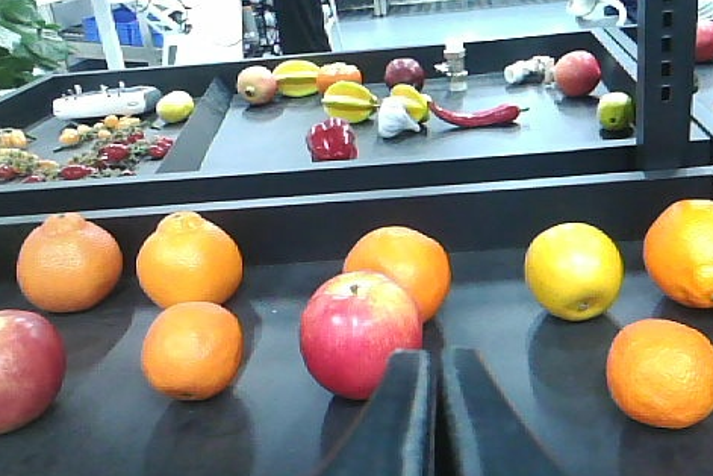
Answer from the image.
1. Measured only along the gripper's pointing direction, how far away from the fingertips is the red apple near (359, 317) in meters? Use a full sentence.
Depth-wise, along the approach, the red apple near (359, 317) lies in front of the fingers by 0.39 meters.
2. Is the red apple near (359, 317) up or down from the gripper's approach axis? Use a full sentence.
In the tool frame, the vertical direction toward the red apple near (359, 317) is down.
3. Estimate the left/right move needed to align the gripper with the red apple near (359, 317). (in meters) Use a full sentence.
The horizontal offset in the image from the tool tip to the red apple near (359, 317) is 0.05 meters to the left.
